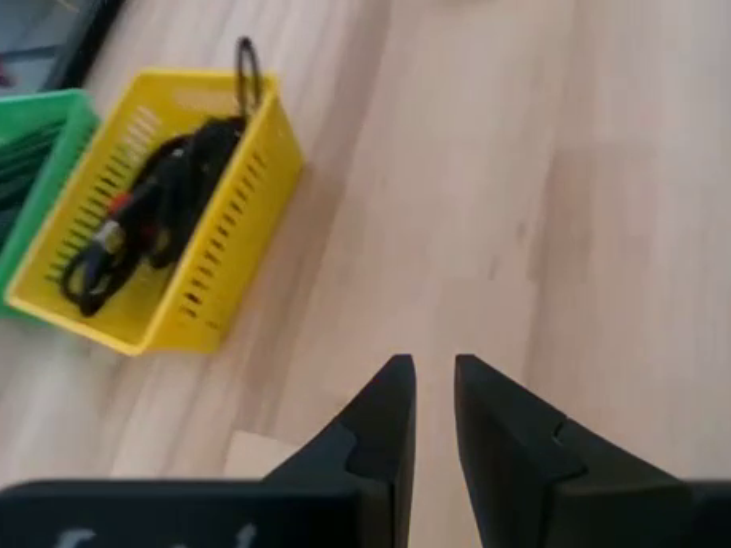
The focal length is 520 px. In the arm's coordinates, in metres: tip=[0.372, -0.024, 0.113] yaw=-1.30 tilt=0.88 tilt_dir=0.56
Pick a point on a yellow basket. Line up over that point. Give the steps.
Yellow basket: pixel (168, 311)
Spot straight below the gripper: (510, 467)
Offset right in the picture ≈ -0.135 m
Offset up in the picture ≈ 0.063 m
Picture right, in the arm's axes = (cos(yaw), sin(yaw)) = (cos(-1.30), sin(-1.30)) = (0.267, -0.964)
Picture up, in the arm's axes = (-sin(yaw), cos(yaw)) = (0.964, 0.267)
Move = offset right × picture right + offset up × picture up = -0.135 × (0.267, -0.964) + 0.063 × (0.964, 0.267) = (0.025, 0.147) m
Target = tip + move = (0.372, -0.024) + (0.025, 0.147) = (0.397, 0.123) m
Length of the move = √(0.025² + 0.147²) = 0.149 m
Already lined up (within 0.02 m)? 0.149 ≥ 0.02, so no
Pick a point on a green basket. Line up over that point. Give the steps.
Green basket: pixel (8, 117)
Spot straight below the gripper: (510, 467)
Offset right in the picture ≈ -0.316 m
Offset up in the picture ≈ 0.242 m
Picture right, in the arm's axes = (cos(yaw), sin(yaw)) = (cos(-1.30), sin(-1.30)) = (0.267, -0.964)
Picture up, in the arm's axes = (-sin(yaw), cos(yaw)) = (0.964, 0.267)
Move = offset right × picture right + offset up × picture up = -0.316 × (0.267, -0.964) + 0.242 × (0.964, 0.267) = (0.149, 0.369) m
Target = tip + move = (0.372, -0.024) + (0.149, 0.369) = (0.521, 0.345) m
Length of the move = √(0.149² + 0.369²) = 0.398 m
Already lined up (within 0.02 m)? 0.398 ≥ 0.02, so no
